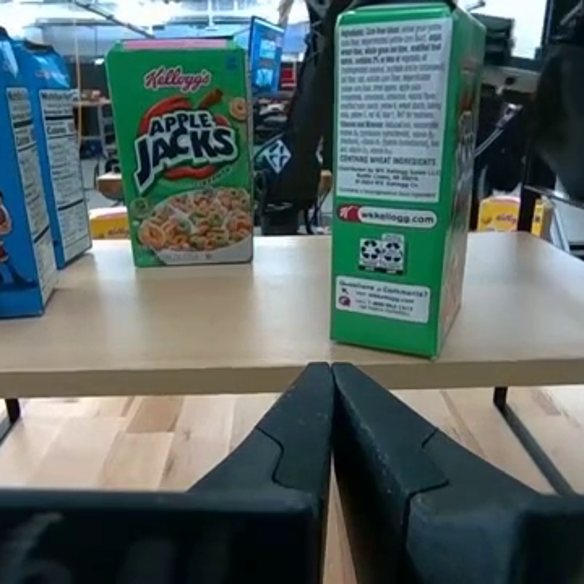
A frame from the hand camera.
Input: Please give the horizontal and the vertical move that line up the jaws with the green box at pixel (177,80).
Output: left by 69 mm; up by 68 mm
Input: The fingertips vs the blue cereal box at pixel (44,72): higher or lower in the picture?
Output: lower
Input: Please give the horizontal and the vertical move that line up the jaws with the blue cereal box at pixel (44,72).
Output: left by 143 mm; up by 73 mm
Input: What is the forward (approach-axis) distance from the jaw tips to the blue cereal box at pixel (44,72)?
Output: 209 mm
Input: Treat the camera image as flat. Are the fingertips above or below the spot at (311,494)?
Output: above
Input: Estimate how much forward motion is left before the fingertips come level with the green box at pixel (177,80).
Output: 202 mm
